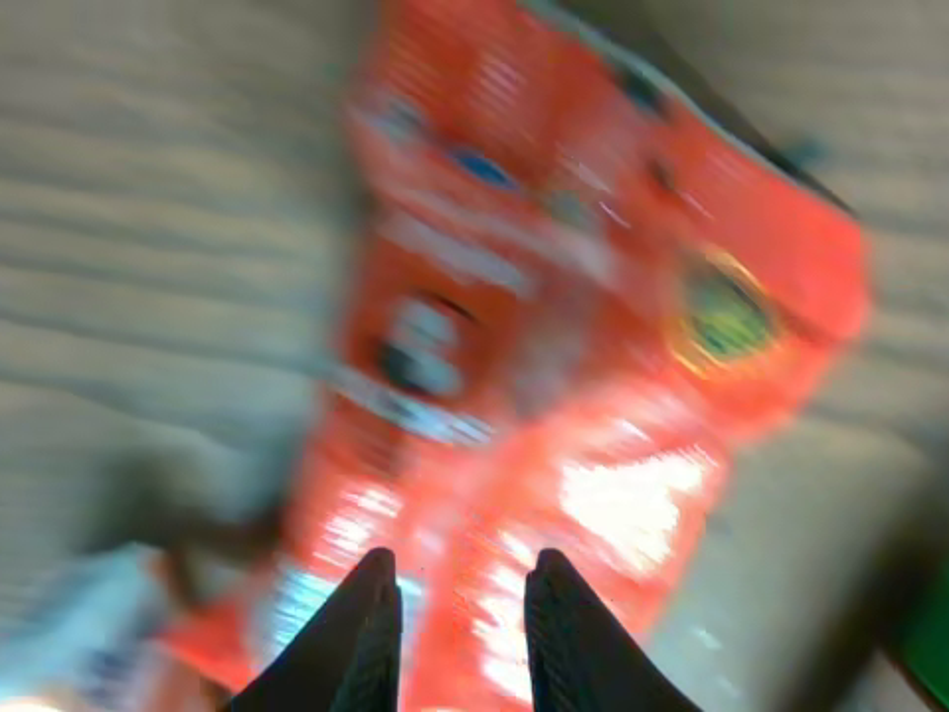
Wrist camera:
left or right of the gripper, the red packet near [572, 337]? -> Right
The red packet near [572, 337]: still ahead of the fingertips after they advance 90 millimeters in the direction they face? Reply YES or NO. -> NO
